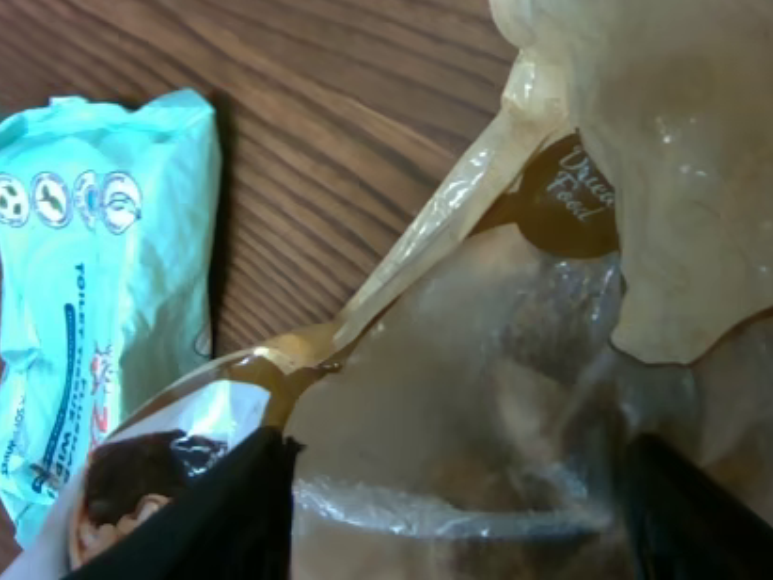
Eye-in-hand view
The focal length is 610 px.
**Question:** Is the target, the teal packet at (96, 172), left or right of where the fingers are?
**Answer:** Left.

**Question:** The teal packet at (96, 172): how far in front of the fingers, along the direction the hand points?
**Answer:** 6.8 centimetres.

